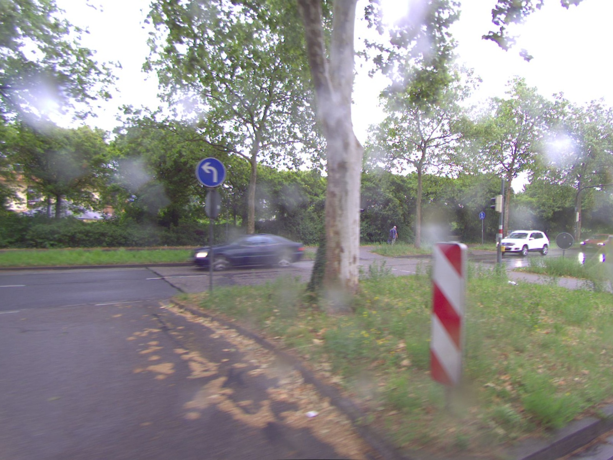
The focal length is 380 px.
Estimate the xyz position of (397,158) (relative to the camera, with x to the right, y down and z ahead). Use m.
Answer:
(5.96, -4.50, 24.48)

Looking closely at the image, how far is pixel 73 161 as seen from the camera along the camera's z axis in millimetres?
20426

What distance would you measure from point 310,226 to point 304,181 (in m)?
4.47

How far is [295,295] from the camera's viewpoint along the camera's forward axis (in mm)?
6537

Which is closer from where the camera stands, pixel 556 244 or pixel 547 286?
pixel 547 286

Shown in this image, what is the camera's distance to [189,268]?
45.5 ft

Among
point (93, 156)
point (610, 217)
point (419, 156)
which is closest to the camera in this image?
point (93, 156)

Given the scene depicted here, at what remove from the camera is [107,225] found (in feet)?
69.0

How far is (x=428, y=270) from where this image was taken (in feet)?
8.81

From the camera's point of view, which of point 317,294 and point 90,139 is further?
point 90,139

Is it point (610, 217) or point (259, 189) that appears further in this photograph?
point (610, 217)

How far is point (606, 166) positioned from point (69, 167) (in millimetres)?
44741

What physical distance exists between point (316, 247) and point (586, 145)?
1385 inches

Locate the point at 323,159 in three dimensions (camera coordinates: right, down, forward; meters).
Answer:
(0.29, -1.12, 6.29)

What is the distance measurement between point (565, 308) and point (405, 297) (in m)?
2.77

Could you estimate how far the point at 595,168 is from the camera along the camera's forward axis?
120 feet

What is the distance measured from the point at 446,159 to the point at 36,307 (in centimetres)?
2687

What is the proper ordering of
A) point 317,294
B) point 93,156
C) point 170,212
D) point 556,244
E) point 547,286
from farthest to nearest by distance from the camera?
point 170,212 → point 93,156 → point 556,244 → point 547,286 → point 317,294

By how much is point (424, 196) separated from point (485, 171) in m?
5.34

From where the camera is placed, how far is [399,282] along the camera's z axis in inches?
359

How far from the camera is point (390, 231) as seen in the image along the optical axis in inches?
1137

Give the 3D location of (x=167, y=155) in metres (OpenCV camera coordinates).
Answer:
(-7.54, -3.90, 20.88)

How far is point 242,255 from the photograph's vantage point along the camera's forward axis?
14690mm
